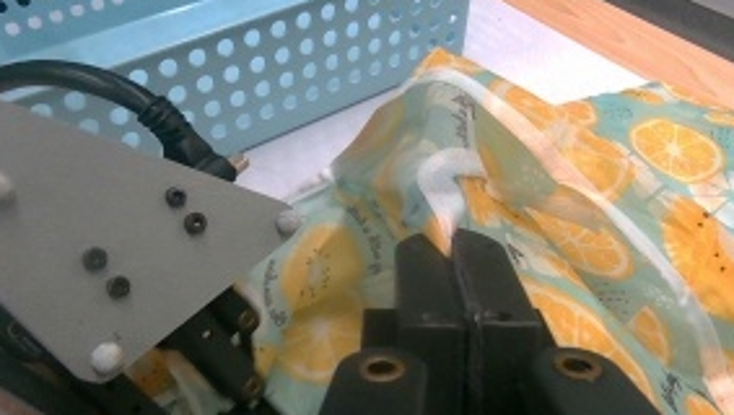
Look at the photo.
<question>So how far away from us is the perforated blue basket at column 234, row 24 in this picture? (Unit: centimeters) Leave out the unit.</question>
<answer>28.5</answer>
<question>Quick one: depth of the surface at column 390, row 45? (Unit: centimeters) Leave out the unit.</question>
<answer>35.1</answer>
<question>Not the pixel distance, the real one: how far is the perforated blue basket at column 234, row 24 from the surface at column 496, row 66? (Unit: centimeters) Leave out the unit.</question>
<answer>19.0</answer>
<question>Is the surface at column 102, row 169 in excess of 22 cm from the lens? Yes or no?</question>
<answer>No</answer>
<question>From where this photo was taken, how far away is the surface at column 32, row 94? (Unit: centimeters) Leave out the unit.</question>
<answer>25.1</answer>
<question>is the surface at column 320, row 107 nearer to camera compared to the surface at column 97, row 265
Yes or no?</question>
<answer>No</answer>
